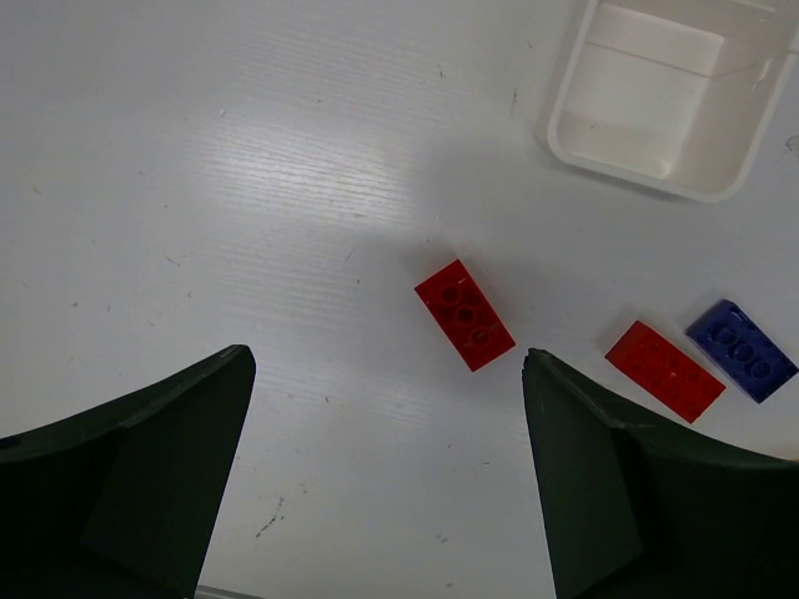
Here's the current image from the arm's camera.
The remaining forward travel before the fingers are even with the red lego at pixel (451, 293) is 10.8 centimeters.
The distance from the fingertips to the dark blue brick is 25.6 centimeters.
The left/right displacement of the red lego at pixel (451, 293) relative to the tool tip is 3.6 centimeters right.
